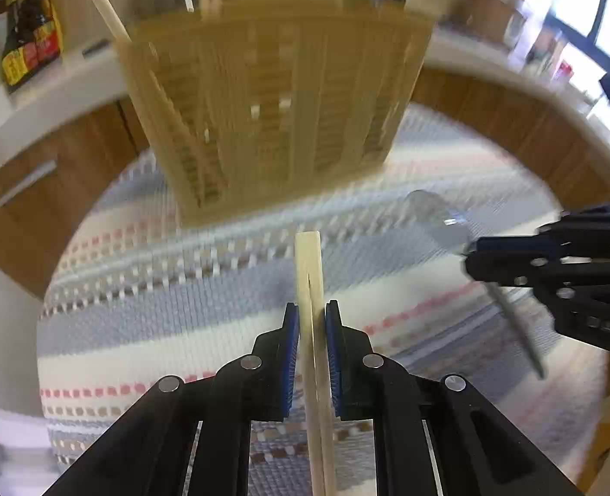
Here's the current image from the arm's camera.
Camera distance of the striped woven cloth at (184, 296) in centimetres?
16.0
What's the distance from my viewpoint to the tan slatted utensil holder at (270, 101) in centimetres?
12.3
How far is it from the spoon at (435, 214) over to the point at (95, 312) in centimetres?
24.2
